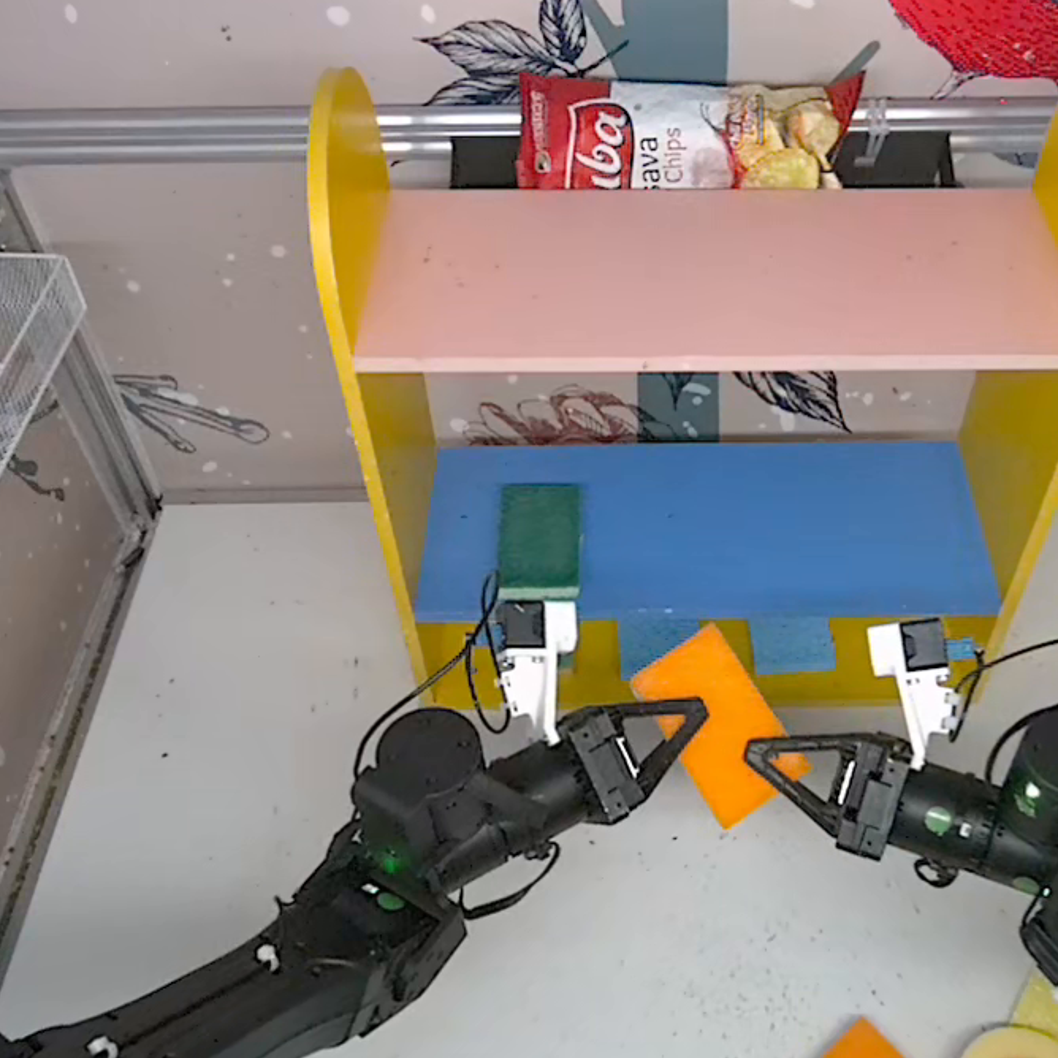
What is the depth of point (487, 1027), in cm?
87.6
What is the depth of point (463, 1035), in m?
0.872
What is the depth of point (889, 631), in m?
0.713
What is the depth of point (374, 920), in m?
0.633
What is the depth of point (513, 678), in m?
0.715
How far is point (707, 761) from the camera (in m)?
0.743
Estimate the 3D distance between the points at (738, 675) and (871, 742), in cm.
9.7
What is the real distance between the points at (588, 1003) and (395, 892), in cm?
29.7
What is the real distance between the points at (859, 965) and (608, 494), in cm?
44.8
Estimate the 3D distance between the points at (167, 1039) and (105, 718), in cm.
64.4
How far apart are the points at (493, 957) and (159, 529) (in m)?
0.621
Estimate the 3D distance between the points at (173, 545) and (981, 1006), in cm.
90.0
